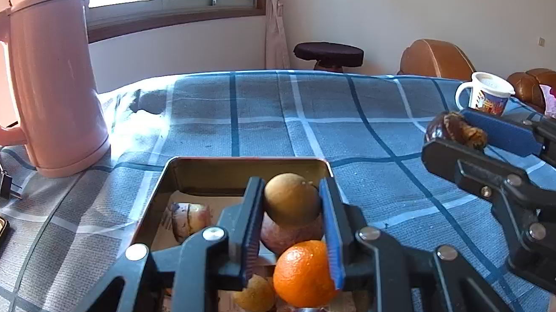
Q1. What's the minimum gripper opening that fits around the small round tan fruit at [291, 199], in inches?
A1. 1in

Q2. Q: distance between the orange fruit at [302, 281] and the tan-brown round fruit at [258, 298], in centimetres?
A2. 3cm

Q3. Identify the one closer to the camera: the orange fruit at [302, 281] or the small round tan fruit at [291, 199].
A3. the small round tan fruit

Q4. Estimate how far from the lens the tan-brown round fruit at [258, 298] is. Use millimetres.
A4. 136mm

